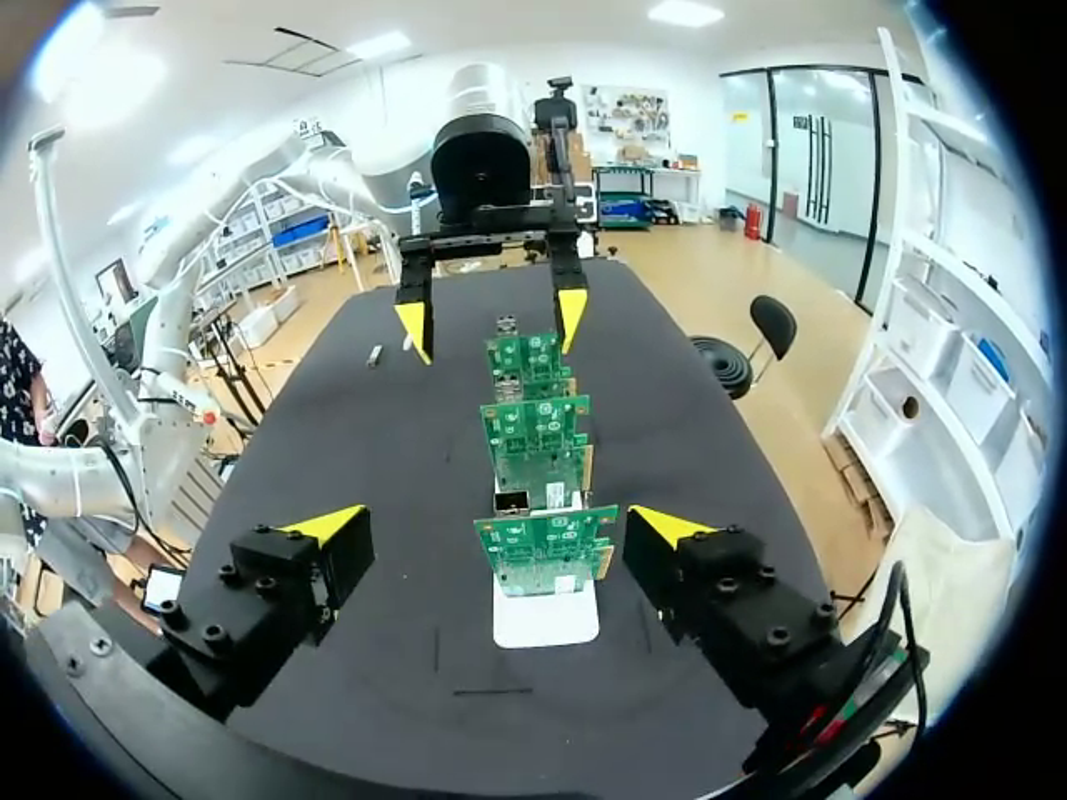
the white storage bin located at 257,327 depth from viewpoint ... 250.2 cm
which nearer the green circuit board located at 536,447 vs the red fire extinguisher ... the green circuit board
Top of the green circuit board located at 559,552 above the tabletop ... 13.7 cm
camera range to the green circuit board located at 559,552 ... 17.2 cm
